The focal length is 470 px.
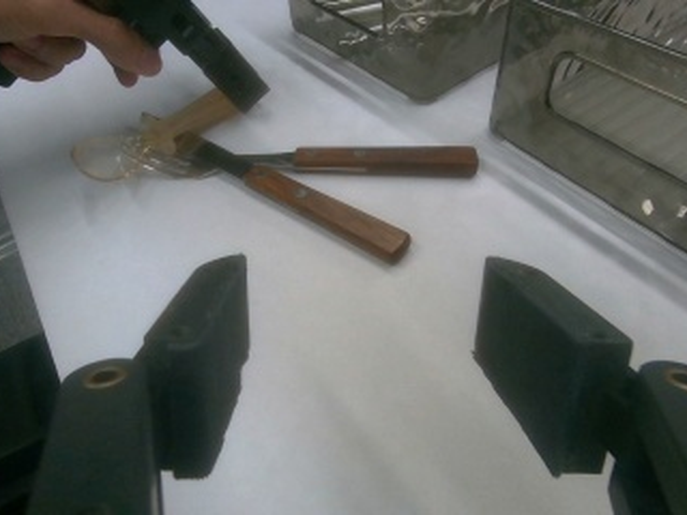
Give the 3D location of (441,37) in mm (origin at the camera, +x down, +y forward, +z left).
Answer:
(-123, 262, -54)

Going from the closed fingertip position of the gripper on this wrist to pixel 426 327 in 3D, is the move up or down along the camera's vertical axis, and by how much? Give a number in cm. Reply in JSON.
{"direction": "down", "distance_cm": 2.2}

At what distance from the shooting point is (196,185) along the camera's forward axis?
0.262 m

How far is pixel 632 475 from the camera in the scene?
68mm

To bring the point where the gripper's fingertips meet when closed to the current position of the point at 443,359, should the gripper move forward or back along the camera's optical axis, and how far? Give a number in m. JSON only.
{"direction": "forward", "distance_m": 0.073}

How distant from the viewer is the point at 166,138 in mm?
284

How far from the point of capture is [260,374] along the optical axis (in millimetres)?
188

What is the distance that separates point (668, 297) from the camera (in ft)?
0.640

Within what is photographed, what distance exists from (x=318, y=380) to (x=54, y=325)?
129 mm

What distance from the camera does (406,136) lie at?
0.273m

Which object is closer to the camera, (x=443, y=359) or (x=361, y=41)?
(x=443, y=359)

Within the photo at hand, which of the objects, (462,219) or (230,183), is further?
(230,183)

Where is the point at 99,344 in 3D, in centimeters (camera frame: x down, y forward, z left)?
(3.9, 20.3, 10.9)

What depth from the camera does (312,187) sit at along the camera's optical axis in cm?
25.3

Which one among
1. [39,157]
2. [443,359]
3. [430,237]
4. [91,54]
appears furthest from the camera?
[91,54]

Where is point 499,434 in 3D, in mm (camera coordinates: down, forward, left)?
(63, 167, -55)

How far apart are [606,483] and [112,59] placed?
277mm

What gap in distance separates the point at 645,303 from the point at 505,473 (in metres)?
0.093

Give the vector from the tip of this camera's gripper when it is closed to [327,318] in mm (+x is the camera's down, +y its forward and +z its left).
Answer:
(20, 89, 11)

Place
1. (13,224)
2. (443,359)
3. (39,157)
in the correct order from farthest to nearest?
(39,157), (13,224), (443,359)

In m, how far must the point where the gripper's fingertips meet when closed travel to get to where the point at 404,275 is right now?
0.103

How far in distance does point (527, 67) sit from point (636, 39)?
0.171 ft

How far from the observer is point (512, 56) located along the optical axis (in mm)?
226

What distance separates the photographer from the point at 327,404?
178 mm

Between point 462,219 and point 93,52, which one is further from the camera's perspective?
point 93,52

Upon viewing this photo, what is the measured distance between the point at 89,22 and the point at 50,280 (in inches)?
4.98

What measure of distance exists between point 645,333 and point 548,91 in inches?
4.43
